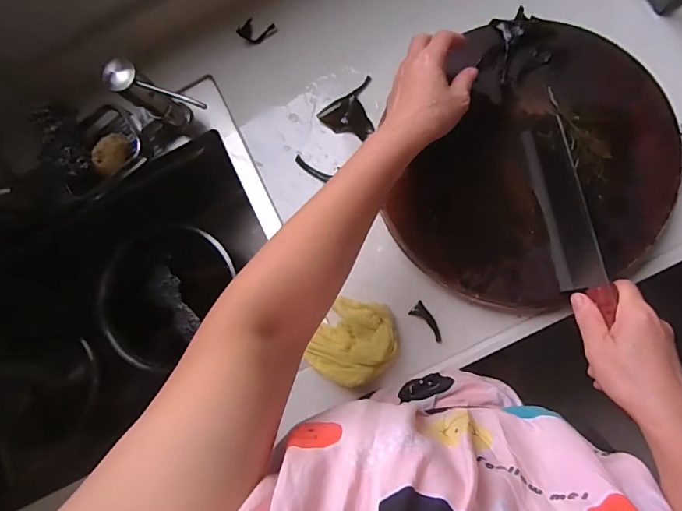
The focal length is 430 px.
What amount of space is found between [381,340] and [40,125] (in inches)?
17.56

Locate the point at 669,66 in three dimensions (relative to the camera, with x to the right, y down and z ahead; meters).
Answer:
(0.380, -0.218, 0.490)

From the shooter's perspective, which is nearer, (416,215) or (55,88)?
(416,215)

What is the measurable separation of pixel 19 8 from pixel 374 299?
0.823 m

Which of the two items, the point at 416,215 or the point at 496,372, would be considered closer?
the point at 416,215

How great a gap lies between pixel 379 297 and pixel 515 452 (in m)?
0.227

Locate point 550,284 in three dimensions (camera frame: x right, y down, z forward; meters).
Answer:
(0.211, 0.029, 0.428)

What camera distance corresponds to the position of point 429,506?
0.701ft

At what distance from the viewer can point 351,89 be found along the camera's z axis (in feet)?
1.774

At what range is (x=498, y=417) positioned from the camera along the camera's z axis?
1.152 feet

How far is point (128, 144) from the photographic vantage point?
0.535 m

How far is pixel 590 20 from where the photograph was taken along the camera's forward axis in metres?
0.525

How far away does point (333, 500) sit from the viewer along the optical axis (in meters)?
0.216

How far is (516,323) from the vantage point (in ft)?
1.568

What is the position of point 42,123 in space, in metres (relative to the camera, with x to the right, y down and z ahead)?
(-0.329, -0.146, 0.491)

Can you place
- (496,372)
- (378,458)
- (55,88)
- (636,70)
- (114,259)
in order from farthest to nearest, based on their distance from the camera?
1. (496,372)
2. (55,88)
3. (114,259)
4. (636,70)
5. (378,458)

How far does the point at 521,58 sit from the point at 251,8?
0.362 m

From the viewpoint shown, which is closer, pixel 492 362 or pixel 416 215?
pixel 416 215

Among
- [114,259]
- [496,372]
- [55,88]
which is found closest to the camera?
[114,259]

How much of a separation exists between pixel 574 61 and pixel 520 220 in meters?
0.178

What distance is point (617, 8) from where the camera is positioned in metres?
0.510

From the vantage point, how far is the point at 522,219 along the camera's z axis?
44.7cm

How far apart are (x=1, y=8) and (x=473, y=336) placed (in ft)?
3.030
